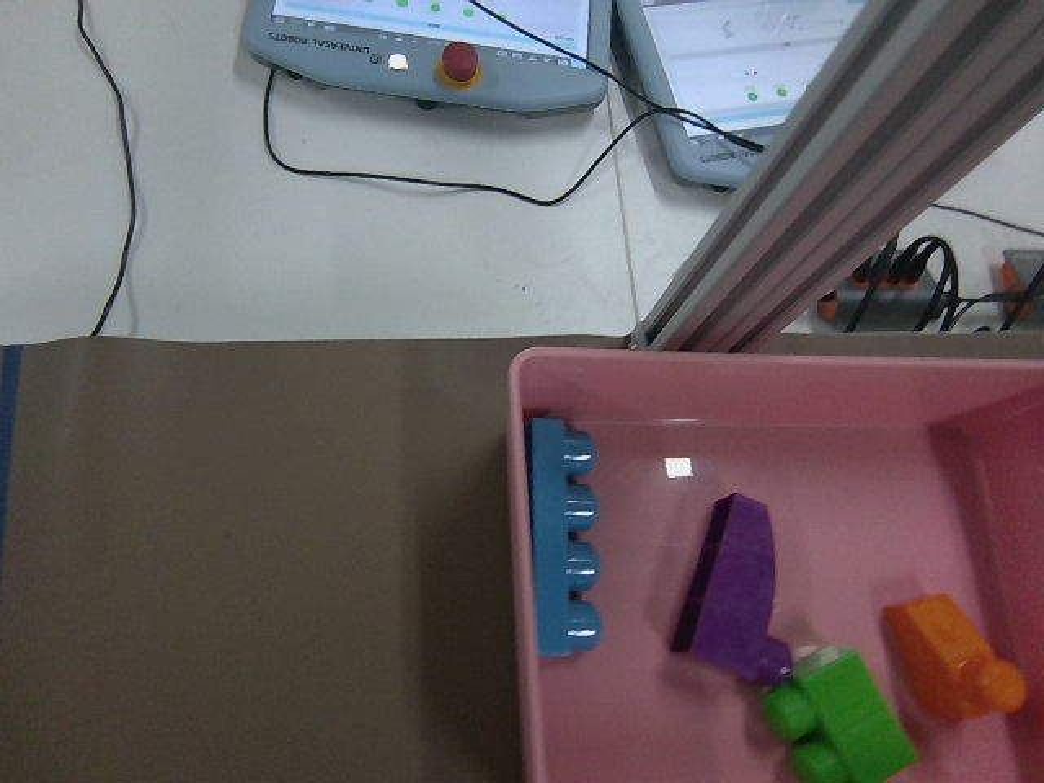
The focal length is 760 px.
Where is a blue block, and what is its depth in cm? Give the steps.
Position in the image: (563, 506)
Edge pixels: (559, 420), (570, 653)
Apparent size = √((570 − 559)² + (653 − 420)²) = 233 px
Actual size ≈ 12.6 cm
Depth = focal length × actual size / apparent size = 760 × 12.6 / 233 = 41.1 cm
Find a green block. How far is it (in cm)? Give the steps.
Position in the image: (832, 710)
Edge pixels: (796, 747), (882, 697)
Apparent size = √((882 − 796)² + (747 − 697)²) = 99 px
Actual size ≈ 5.4 cm
Depth = focal length × actual size / apparent size = 760 × 5.4 / 99 = 41.5 cm
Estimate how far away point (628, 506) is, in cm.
45.3
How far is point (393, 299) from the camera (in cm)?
59.4
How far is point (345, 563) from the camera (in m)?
0.423
